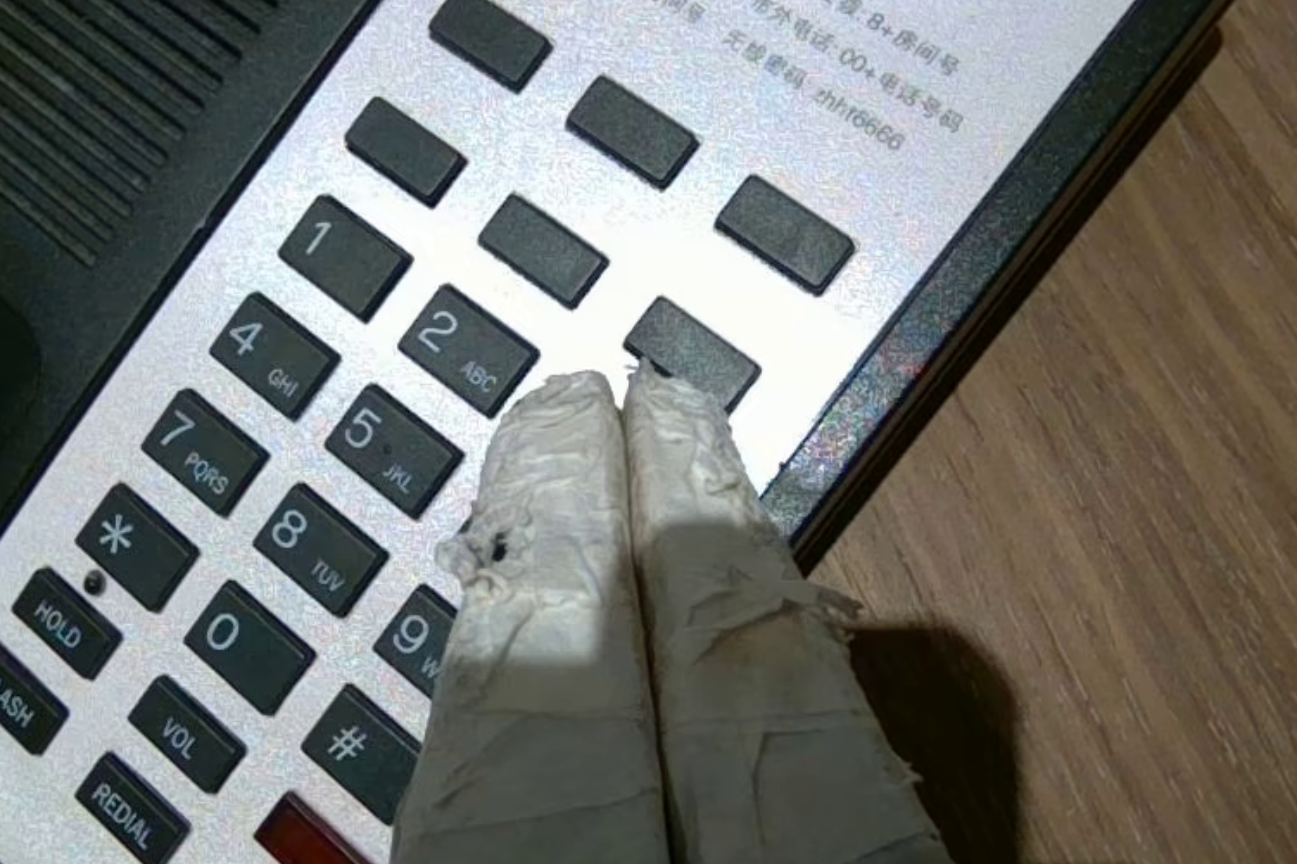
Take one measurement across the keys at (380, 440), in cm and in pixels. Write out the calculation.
True span ≈ 1.5 cm
Opposite edges: (346, 413), (441, 488)
Span in the image = √((441 - 346)² + (488 - 413)²) = 121 px
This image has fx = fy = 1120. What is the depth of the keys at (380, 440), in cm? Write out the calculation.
Distance from the camera = focal length · true span / span in the image = 1120 · 1.5 / 121 = 13.9 cm
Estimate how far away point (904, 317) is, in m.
0.126
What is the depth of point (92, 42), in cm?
15.3
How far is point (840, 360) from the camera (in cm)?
12.7
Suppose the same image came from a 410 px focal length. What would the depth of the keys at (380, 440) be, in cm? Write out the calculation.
Distance from the camera = focal length · true span / span in the image = 410 · 1.5 / 121 = 5.1 cm
